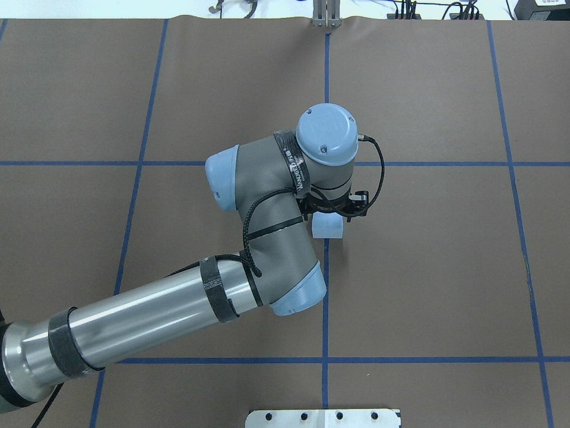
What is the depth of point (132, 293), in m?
0.48
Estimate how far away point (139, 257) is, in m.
0.82
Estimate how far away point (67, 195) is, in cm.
86.2
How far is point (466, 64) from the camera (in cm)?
99.5
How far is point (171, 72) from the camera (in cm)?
97.3
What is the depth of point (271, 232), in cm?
50.4
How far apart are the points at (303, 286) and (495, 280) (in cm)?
47.0
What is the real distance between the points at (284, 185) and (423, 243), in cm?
41.2
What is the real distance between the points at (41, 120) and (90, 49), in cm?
21.1
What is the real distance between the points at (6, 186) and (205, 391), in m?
0.60
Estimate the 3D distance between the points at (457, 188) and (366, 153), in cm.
21.0
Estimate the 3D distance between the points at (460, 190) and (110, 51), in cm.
88.1
